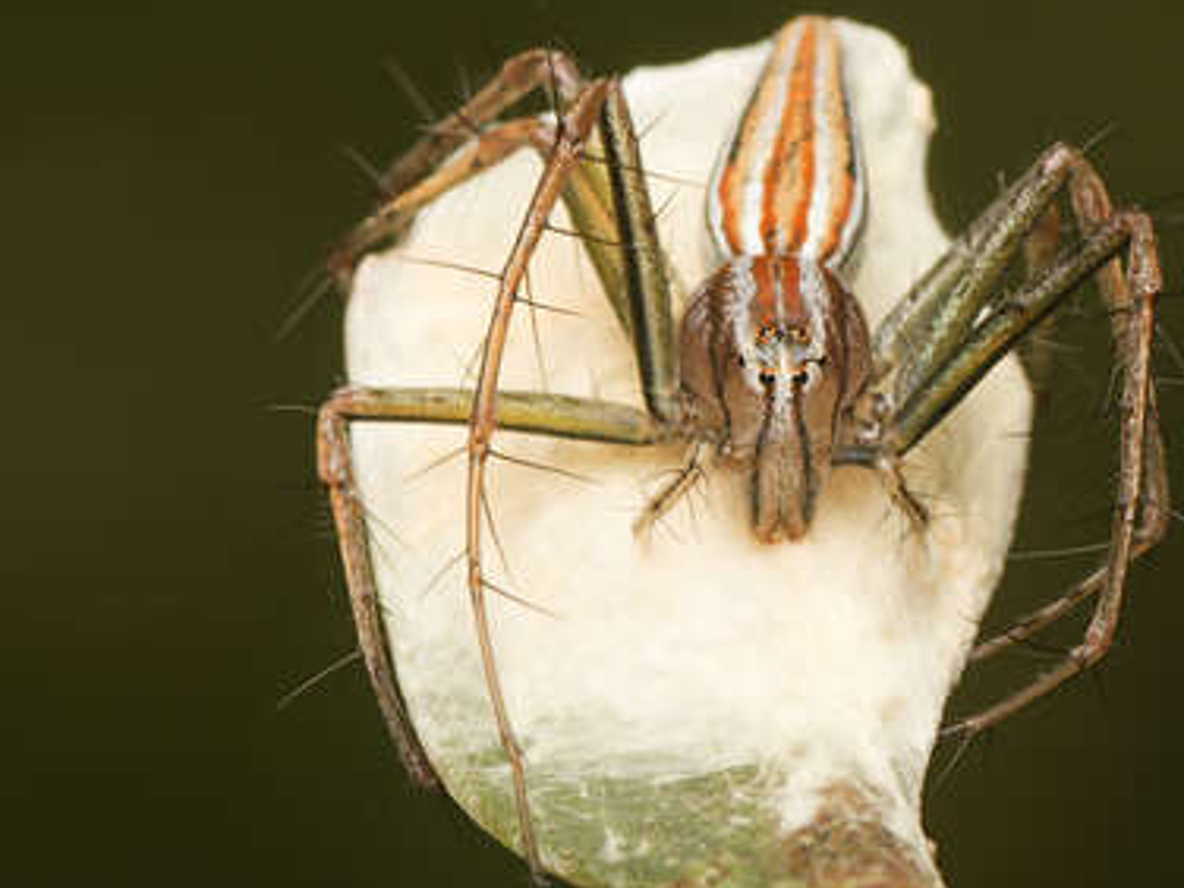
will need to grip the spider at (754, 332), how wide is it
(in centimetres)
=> 1.6 centimetres
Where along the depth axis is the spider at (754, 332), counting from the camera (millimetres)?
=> 56 millimetres
